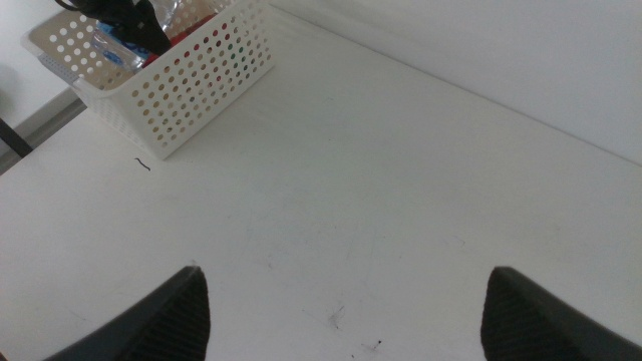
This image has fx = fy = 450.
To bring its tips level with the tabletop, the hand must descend 14.6 inches.
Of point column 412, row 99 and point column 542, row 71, point column 542, row 71 is higher.
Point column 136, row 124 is 3.4 inches above the tabletop.
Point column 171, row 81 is 4.3 inches above the tabletop.
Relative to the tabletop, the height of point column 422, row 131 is 0.0 inches.
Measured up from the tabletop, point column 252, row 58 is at 1.7 inches.
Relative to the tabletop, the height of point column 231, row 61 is 2.7 inches.
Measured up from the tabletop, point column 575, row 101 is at 2.1 inches.
